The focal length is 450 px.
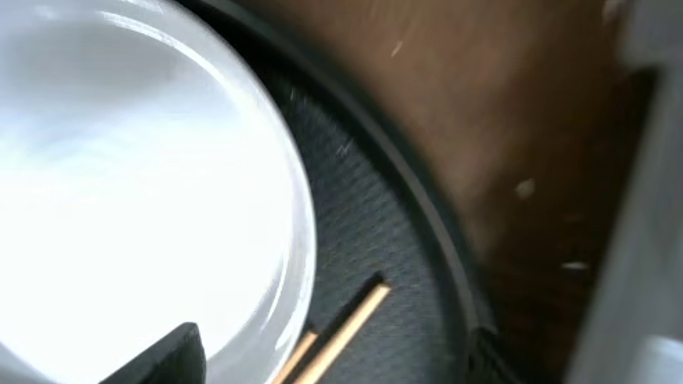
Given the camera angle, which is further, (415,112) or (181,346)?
(415,112)

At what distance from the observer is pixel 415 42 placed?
6.67 inches

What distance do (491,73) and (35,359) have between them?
0.743ft

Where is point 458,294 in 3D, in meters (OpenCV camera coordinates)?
(0.044, 0.039, 0.173)

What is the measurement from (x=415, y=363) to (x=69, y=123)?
0.170 metres

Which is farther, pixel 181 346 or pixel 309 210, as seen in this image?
pixel 309 210

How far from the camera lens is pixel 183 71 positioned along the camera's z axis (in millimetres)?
167

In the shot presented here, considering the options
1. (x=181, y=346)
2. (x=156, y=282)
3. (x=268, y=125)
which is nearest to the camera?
(x=181, y=346)

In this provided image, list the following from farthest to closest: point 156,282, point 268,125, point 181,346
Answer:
1. point 156,282
2. point 268,125
3. point 181,346

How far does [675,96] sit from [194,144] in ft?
0.533

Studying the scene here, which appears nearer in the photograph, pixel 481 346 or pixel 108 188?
pixel 481 346

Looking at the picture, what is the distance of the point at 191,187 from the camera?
17.7 centimetres

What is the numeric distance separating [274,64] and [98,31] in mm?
68

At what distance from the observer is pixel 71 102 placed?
17.3 centimetres

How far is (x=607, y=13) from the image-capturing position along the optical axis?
0.541 ft

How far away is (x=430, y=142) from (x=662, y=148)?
0.074 m

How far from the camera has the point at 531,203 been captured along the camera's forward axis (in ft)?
0.580

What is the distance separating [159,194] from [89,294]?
0.055 m

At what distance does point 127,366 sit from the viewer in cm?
7.2

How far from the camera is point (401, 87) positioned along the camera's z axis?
172 millimetres

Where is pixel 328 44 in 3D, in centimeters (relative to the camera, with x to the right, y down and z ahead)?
(-0.5, -5.6, 17.1)

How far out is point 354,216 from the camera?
0.580 feet

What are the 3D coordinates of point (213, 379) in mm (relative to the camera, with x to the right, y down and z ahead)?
(-54, 80, 190)
